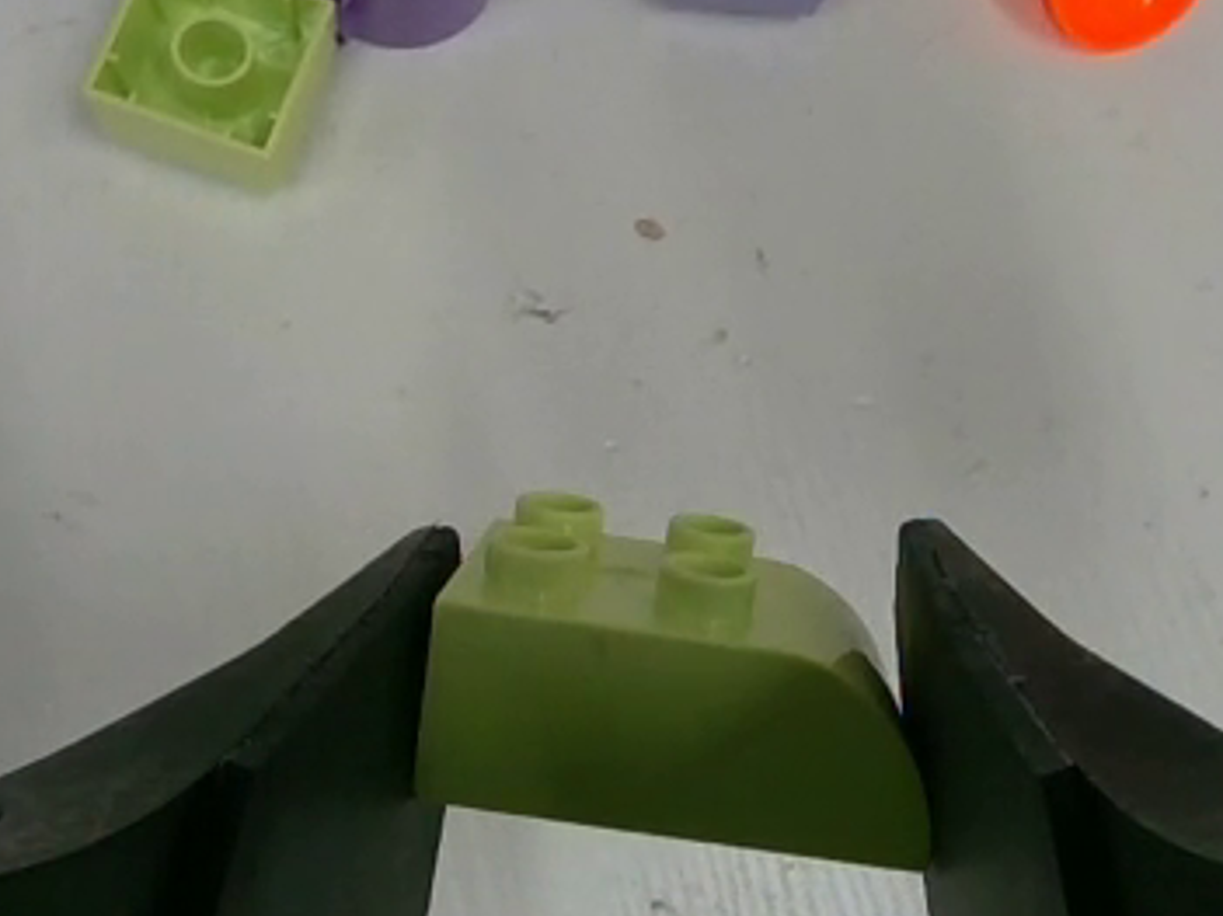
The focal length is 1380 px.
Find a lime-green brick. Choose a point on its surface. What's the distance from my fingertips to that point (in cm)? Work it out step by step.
Where the fingertips would meet: pixel (683, 557), depth ≈ 14.9 cm
Lime-green brick: pixel (674, 719), depth ≈ 12.3 cm
Forward = object depth − fingertip depth = 12.3 − 14.9 = -2.6 cm
Right of the fingertips ≈ 0.0 cm
Down from the fingertips ≈ 1.1 cm
Distance = √(forward² + right² + down²) = √((-2.6)² + 0.0² + 1.1²) = 2.8 cm
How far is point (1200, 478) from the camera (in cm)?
28.5
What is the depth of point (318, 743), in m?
0.09
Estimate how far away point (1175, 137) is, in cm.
30.0
